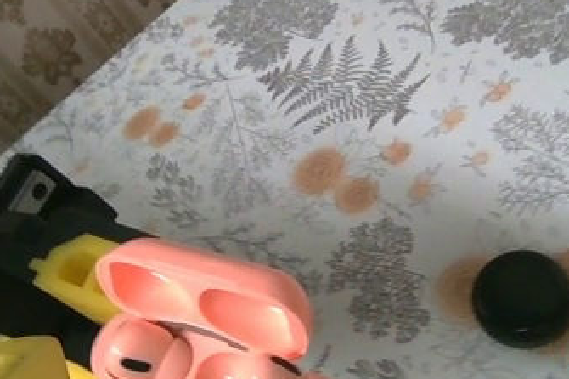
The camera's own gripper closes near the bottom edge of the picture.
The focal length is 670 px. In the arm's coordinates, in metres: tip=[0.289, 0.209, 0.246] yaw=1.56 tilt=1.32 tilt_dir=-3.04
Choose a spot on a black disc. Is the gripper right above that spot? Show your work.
Black disc: at (525, 299)
Going straight down, the gripper lands: below the picture
Error right in the picture ~ 0.014 m
Error up in the picture ~ 0.130 m
Picture right, in the arm's axes = (cos(yaw), sin(yaw)) = (cos(1.56), sin(1.56)) = (0.011, 1.000)
Picture up, in the arm's axes = (-sin(yaw), cos(yaw)) = (-1.000, 0.011)
Move = error right * picture right + error up * picture up = 0.014 * (0.011, 1.000) + 0.130 * (-1.000, 0.011) = (-0.130, 0.015) m
Target = tip + move = (0.289, 0.209) + (-0.130, 0.015) = (0.159, 0.224) m
Length of the move = sqrt((-0.130)**2 + 0.015**2) = 0.131 m
Lined up (within 0.02 m)? 0.131 >= 0.02, so no
